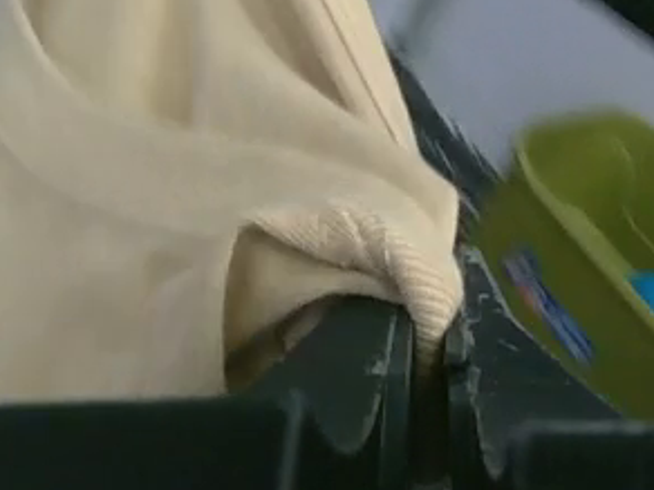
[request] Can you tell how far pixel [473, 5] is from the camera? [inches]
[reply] 45
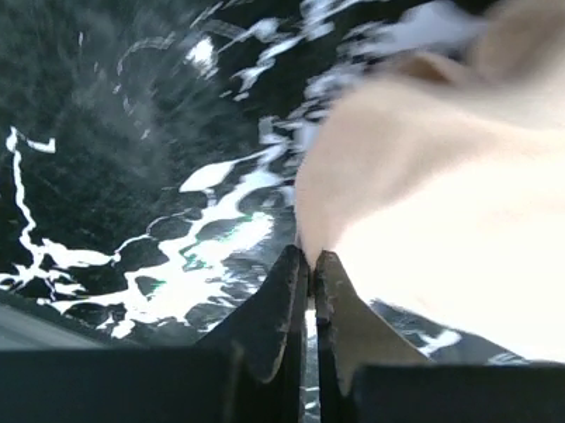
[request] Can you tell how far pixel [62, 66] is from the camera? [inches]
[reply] 5
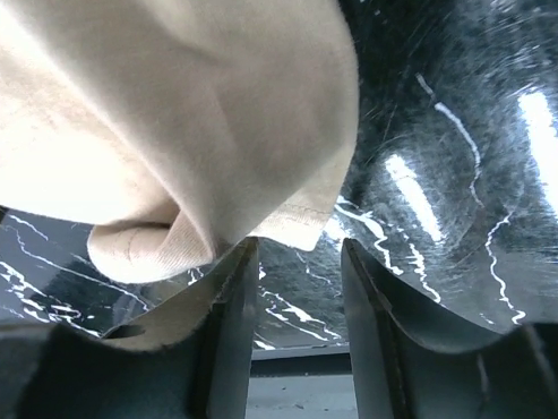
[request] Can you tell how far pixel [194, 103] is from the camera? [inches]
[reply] 4
